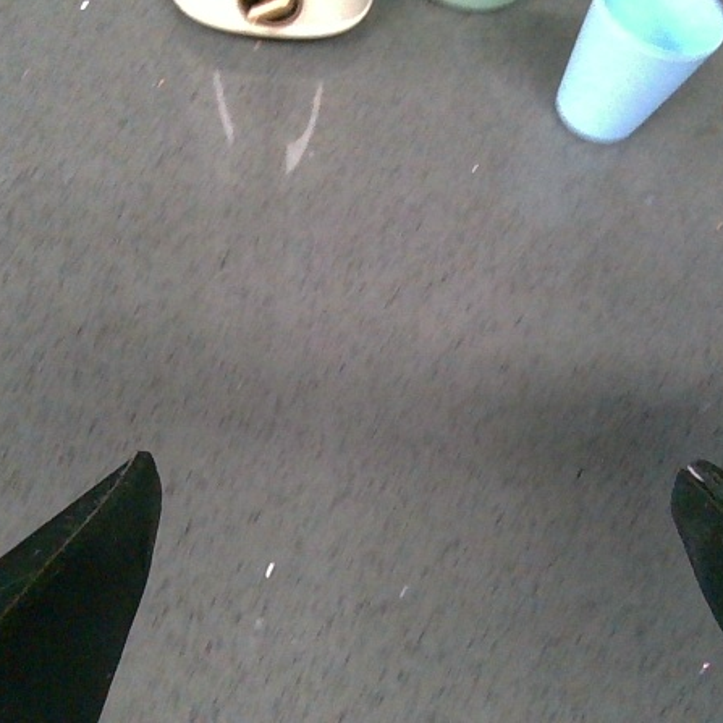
[request] For alignment with the cup at column 654, row 26, what lateral step should the arm take in cm? A rough figure will do. Reply in plain English.
[reply] Around 18 centimetres right.
[request] What forward advance puts the fingertips level with the cup at column 654, row 26 in cm? A rough figure will do. Reply in plain English.
[reply] Approx. 36 centimetres.
[request] How much do I need to move up or down, in my own frame, to center the gripper on the cup at column 654, row 26 in cm? A rough figure will do. Reply in plain English.
[reply] 4 centimetres up in the tool frame.
